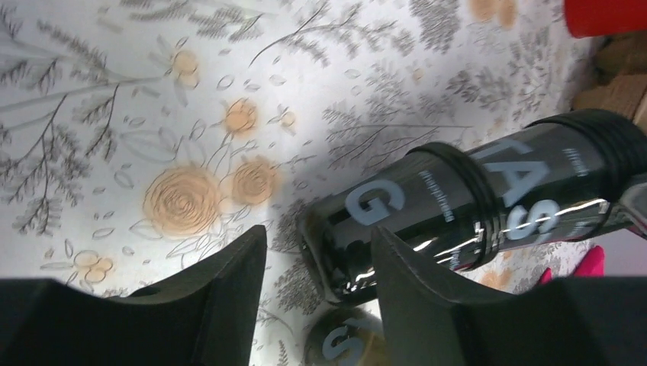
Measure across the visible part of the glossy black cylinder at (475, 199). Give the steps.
Real size ≈ 6.4 cm
Endpoints: (461, 152), (492, 257)
Size in the image = √((492 − 461)² + (257 − 152)²) = 109 px
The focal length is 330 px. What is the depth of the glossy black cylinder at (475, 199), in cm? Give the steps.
Distance from the camera = focal length × real size / size in the image = 330 × 6.4 / 109 = 19.4 cm
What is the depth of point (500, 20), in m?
0.298
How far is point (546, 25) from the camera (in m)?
0.344
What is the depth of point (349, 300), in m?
0.182
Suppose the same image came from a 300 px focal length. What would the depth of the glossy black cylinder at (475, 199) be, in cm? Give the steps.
Distance from the camera = focal length × real size / size in the image = 300 × 6.4 / 109 = 17.6 cm
